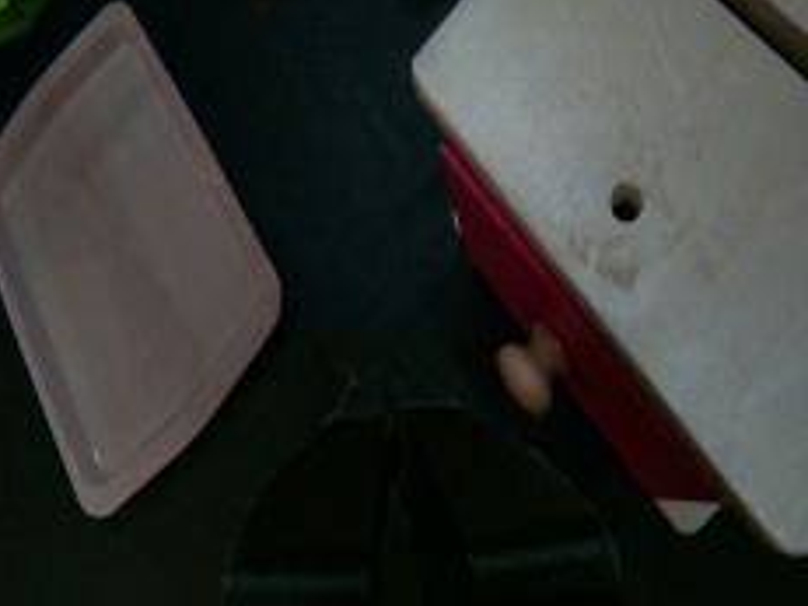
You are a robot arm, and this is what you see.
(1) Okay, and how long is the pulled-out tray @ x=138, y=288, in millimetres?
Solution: 250 millimetres
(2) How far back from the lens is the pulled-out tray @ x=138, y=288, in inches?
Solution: 13.6 inches
